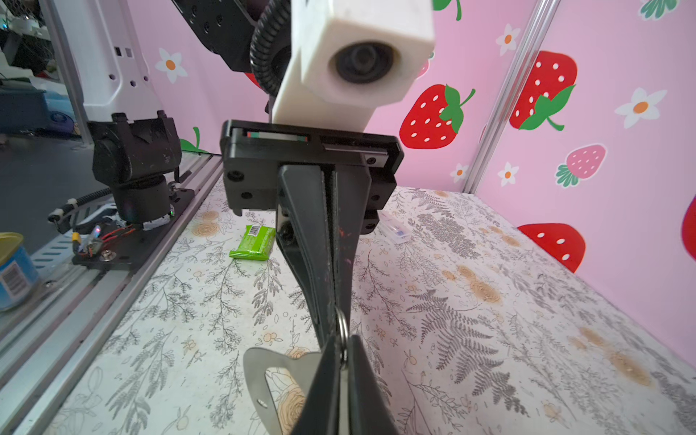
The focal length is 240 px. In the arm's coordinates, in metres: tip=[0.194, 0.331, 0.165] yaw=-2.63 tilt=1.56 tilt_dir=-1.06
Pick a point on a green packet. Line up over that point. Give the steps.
Green packet: at (259, 236)
Where the gripper would land: below the picture
Gap right in the picture ≈ -0.099 m
Gap up in the picture ≈ 0.261 m
Picture right, in the arm's axes = (cos(yaw), sin(yaw)) = (cos(-2.63), sin(-2.63)) = (-0.872, -0.490)
Picture up, in the arm's axes = (-sin(yaw), cos(yaw)) = (0.490, -0.872)
Move = gap right × picture right + gap up × picture up = -0.099 × (-0.872, -0.490) + 0.261 × (0.490, -0.872) = (0.214, -0.179) m
Target = tip + move = (0.194, 0.331) + (0.214, -0.179) = (0.408, 0.152) m
Length of the move = √(0.214² + (-0.179)²) = 0.279 m
Lined up to begin with (within 0.02 m)? 0.279 ≥ 0.02, so no
